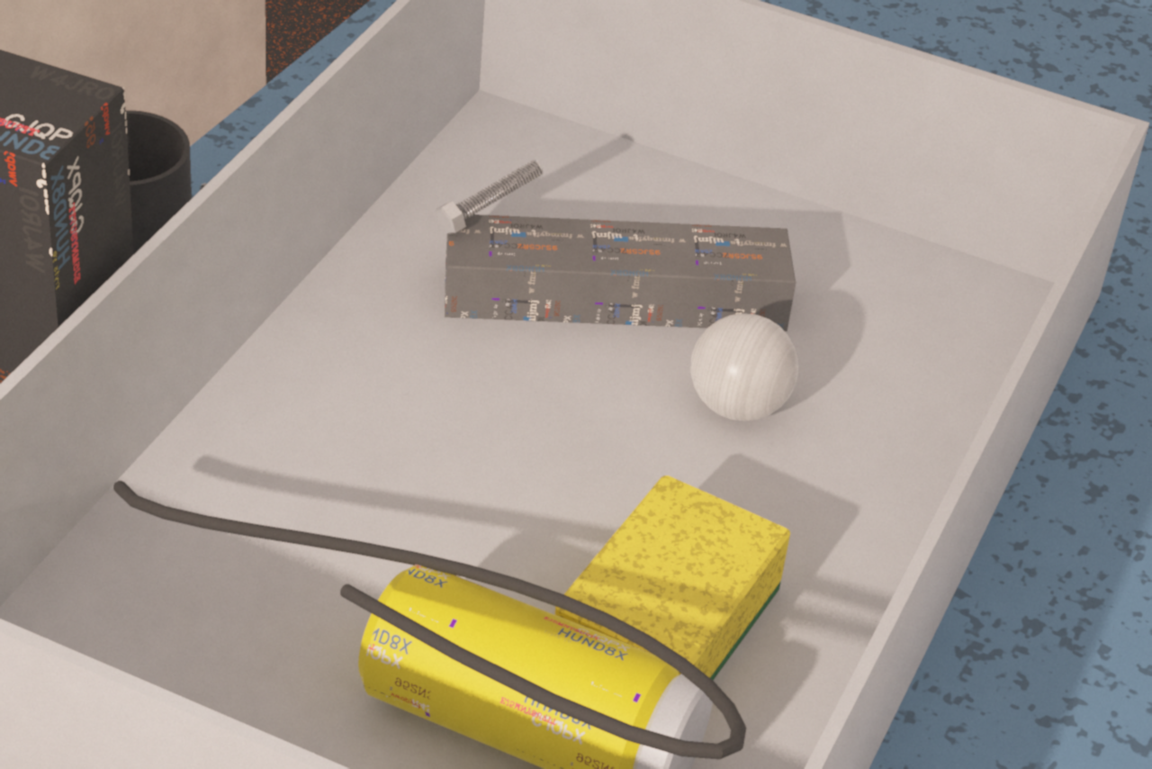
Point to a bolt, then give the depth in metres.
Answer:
[486, 196], 1.287 metres

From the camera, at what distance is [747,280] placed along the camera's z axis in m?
1.28

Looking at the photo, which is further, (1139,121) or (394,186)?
(394,186)

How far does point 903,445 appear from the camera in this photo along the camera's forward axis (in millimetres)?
1242

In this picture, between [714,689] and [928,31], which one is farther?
[928,31]

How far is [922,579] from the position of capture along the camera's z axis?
1018 mm

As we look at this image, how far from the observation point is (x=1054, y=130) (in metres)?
1.30

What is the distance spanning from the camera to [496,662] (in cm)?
102.7

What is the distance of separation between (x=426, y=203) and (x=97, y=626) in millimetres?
366

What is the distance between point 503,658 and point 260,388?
27.3 centimetres

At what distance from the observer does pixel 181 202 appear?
4.151ft

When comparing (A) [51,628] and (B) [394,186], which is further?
(B) [394,186]

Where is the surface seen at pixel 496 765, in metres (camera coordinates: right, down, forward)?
(-0.036, 0.170, 1.059)

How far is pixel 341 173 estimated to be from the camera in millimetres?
1304

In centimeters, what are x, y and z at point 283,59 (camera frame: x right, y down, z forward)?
(-35.5, -39.3, 287.8)

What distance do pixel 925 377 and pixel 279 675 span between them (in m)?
0.40

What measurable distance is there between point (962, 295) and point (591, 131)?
0.821ft

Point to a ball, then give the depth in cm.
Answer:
[744,366], 120.9 cm

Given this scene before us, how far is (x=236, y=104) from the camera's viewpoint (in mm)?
2056
